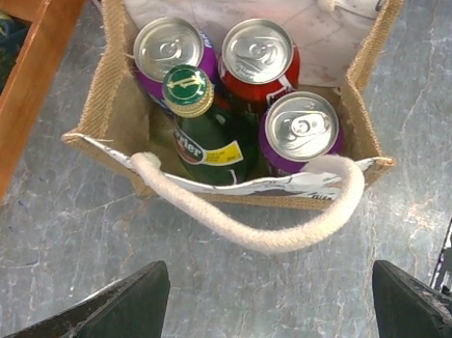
Question: How wide should I open the fingers to get around the red can located at x=260, y=59?
A. 10.8 cm
B. 6.2 cm
Answer: B

Question: Distance, the bag located at x=338, y=23 to the purple can located at x=301, y=127?
A. 9.1 cm
B. 4.9 cm
Answer: A

